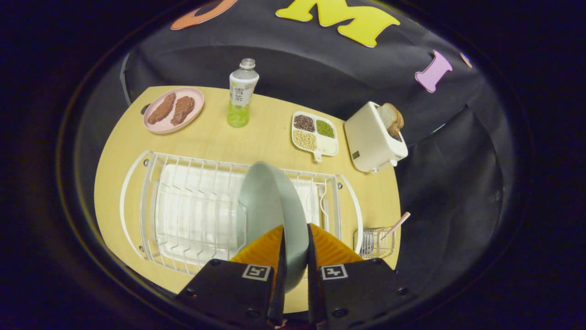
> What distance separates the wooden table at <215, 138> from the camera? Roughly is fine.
roughly 33 centimetres
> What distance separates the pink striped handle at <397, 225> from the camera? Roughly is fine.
roughly 26 centimetres
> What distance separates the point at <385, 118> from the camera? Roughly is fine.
roughly 37 centimetres
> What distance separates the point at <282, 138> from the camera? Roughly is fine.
roughly 41 centimetres
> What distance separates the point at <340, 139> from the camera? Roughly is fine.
roughly 51 centimetres
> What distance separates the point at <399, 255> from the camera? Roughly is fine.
roughly 62 centimetres
